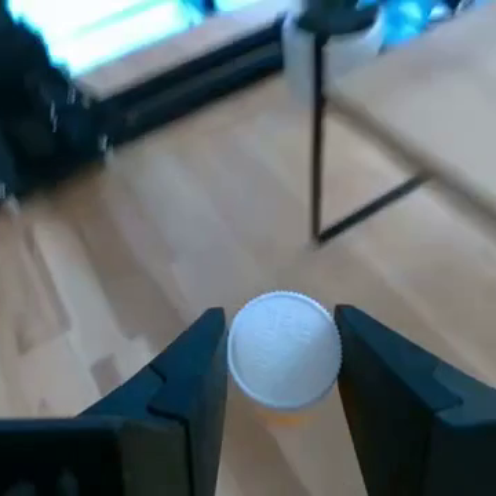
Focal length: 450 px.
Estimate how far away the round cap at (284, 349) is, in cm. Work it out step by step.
Real size ~ 2.6 cm
Endpoints: (284, 292), (284, 409)
Apparent size = 409 - 292 = 117 px
Distance = focal length * real size / apparent size = 450 * 2.6 / 117 = 10.0 cm
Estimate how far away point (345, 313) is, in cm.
10.1
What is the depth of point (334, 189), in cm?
39.9
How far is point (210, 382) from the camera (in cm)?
7.6
